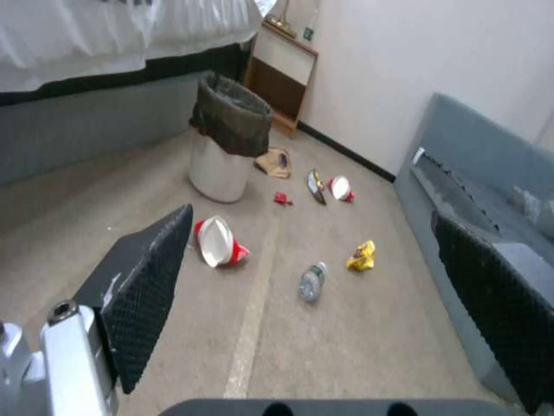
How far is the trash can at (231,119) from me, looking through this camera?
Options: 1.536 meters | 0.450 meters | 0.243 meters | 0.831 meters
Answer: 0.831 meters
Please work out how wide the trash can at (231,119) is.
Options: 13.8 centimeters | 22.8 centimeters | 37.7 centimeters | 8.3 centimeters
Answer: 22.8 centimeters
